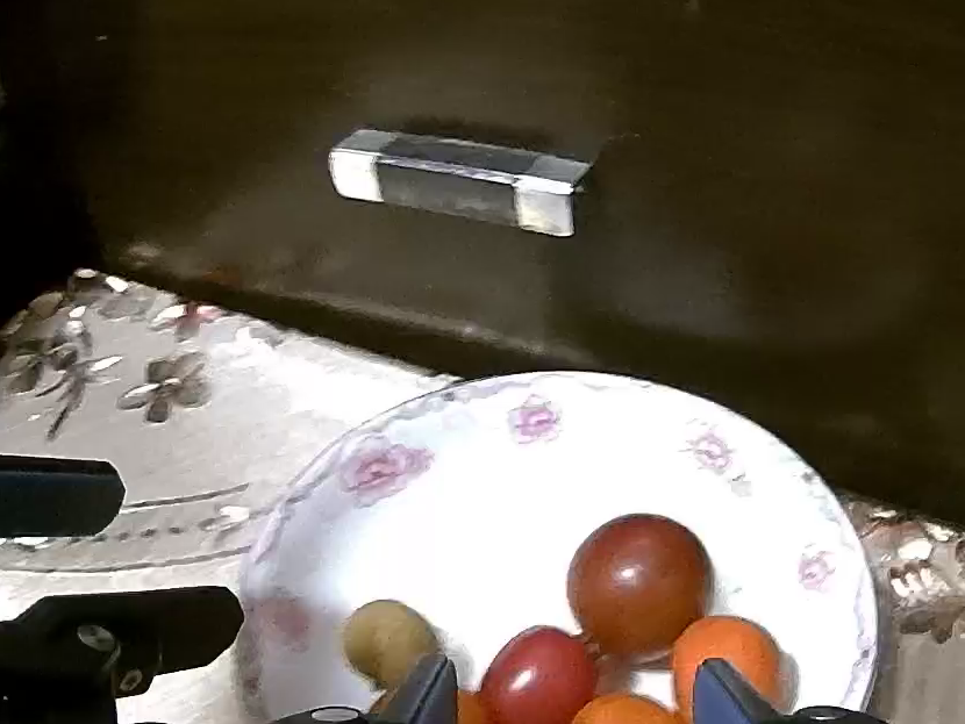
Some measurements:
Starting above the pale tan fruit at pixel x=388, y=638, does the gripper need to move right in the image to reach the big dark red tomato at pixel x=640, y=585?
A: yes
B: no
A

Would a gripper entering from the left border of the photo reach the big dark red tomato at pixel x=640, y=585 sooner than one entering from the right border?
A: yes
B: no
B

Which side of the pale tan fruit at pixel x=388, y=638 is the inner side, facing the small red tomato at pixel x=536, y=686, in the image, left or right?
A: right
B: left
A

